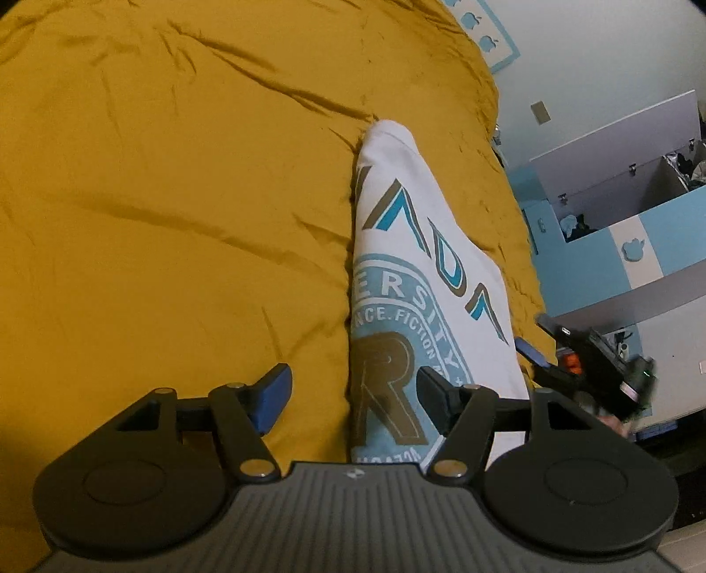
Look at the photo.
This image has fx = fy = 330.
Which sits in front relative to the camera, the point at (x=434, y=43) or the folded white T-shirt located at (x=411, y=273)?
the folded white T-shirt located at (x=411, y=273)
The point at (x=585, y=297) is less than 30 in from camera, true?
nope
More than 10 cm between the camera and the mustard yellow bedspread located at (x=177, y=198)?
yep
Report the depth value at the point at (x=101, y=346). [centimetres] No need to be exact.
roughly 11 cm
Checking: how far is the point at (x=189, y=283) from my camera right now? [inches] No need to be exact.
roughly 6 in
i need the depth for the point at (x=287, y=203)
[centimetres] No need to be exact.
roughly 21 cm
